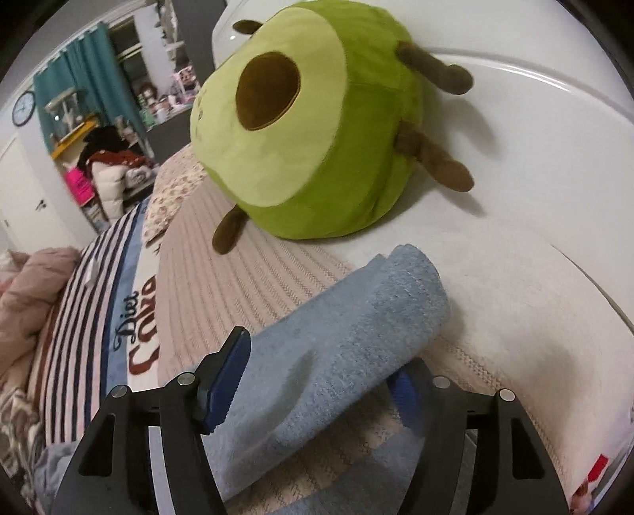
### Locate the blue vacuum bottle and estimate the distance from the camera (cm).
can't see any blue vacuum bottle

